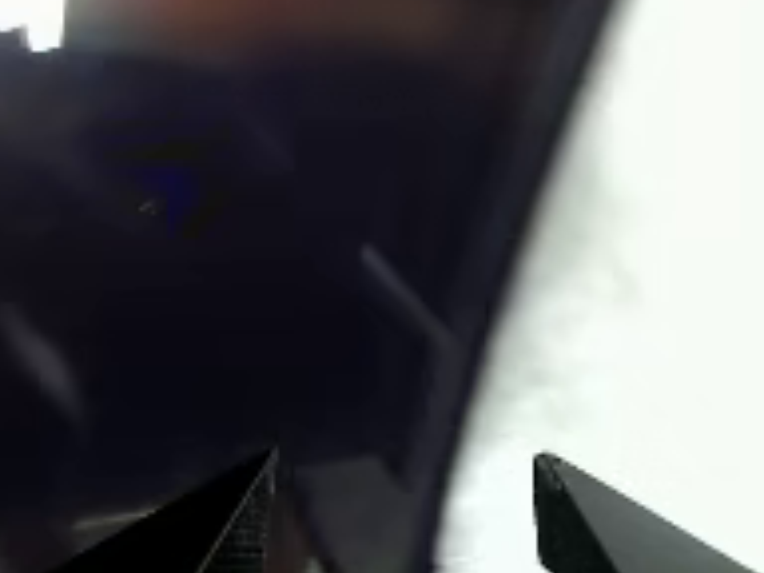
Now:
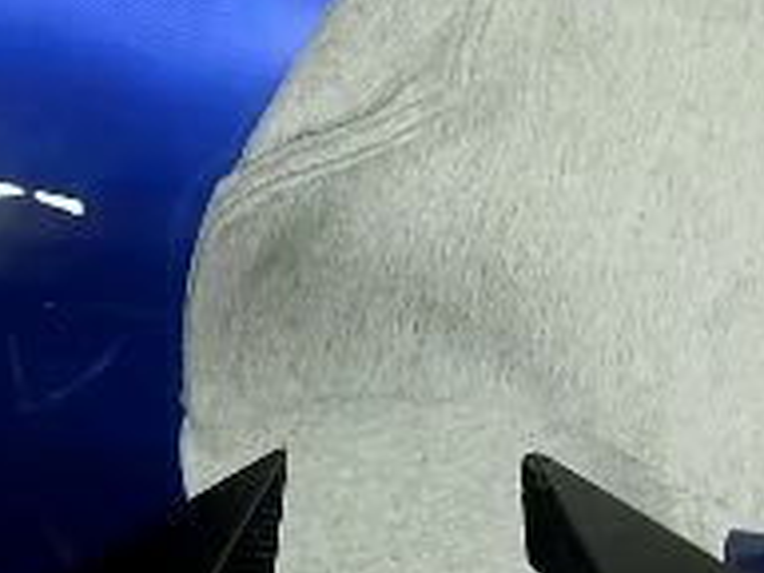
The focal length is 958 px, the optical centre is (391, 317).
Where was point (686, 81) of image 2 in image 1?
out of view
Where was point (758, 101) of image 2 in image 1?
out of view
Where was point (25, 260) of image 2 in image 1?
out of view
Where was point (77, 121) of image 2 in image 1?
out of view
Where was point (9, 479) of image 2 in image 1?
out of view
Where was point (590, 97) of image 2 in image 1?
out of view
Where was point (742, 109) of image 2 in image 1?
out of view
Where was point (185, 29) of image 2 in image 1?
out of view
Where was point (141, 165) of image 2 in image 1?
out of view
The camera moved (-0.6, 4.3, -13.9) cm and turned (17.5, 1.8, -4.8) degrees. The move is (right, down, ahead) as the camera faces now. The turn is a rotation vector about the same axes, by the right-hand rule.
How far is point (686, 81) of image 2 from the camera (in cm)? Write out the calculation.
Same point in image 1: out of view, so can't triangulate
Depth ≈ 36.6 cm
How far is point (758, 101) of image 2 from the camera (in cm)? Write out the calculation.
Same point in image 1: out of view, so can't triangulate
Depth ≈ 38.2 cm
